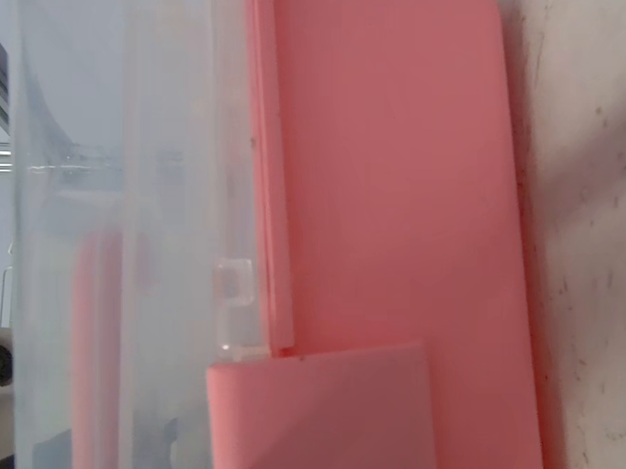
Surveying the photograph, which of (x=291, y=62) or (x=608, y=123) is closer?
(x=608, y=123)

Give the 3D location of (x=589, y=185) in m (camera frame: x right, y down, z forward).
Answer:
(0.069, -0.012, 0.109)

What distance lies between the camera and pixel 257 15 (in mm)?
125

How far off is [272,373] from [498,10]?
0.117 m

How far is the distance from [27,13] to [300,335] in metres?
0.102

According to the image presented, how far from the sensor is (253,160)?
0.120 metres

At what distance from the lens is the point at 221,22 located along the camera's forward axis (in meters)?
0.129

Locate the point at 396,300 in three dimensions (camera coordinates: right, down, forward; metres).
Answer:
(0.022, 0.016, 0.118)

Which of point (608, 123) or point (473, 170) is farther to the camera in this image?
point (473, 170)

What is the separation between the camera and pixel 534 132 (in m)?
0.133

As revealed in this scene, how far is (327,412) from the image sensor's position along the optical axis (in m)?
0.098

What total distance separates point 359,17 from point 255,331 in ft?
0.266

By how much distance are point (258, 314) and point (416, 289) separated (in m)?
0.040

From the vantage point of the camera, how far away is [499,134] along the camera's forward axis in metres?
0.131

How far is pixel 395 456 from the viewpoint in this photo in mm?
99

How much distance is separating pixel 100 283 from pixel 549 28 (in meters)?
0.133

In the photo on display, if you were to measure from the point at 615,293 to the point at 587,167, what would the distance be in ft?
0.099

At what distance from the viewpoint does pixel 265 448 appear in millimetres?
95

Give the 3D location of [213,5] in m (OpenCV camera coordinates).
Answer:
(-0.023, -0.052, 0.131)

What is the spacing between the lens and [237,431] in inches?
3.79
